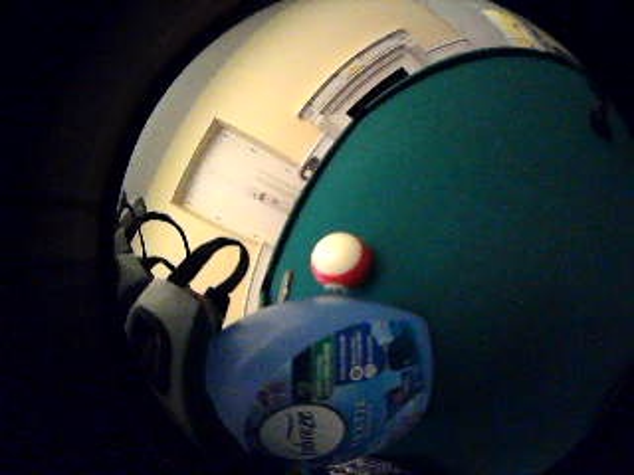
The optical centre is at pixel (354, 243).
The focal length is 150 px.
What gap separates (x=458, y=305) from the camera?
0.265 feet

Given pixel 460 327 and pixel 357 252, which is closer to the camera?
pixel 460 327

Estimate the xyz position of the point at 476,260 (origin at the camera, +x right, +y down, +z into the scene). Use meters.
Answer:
(0.083, 0.012, 0.084)

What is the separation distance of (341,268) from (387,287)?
4.5cm

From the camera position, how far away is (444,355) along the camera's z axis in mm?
71

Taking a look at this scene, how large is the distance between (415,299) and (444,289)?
2.4 centimetres

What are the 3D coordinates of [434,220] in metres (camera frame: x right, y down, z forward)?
(0.072, -0.020, 0.124)

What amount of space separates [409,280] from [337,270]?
6.2 centimetres

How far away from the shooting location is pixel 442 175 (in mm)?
133

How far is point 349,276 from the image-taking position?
131mm

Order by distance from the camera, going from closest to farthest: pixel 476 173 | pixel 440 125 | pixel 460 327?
1. pixel 460 327
2. pixel 476 173
3. pixel 440 125

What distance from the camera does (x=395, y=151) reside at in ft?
0.761

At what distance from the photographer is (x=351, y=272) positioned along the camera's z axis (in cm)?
13.1

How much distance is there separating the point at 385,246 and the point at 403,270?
37mm

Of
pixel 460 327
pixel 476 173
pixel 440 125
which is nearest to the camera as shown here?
pixel 460 327

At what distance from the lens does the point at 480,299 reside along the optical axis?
0.071 m

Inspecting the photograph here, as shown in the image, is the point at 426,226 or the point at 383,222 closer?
the point at 426,226

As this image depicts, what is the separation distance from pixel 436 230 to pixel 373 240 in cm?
7.6

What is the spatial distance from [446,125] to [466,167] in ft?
0.349

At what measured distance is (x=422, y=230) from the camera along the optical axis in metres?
0.131

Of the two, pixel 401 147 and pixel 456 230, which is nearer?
pixel 456 230

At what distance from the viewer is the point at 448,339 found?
7.5 centimetres

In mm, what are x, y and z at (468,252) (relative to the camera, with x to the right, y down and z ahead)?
(81, 7, 90)
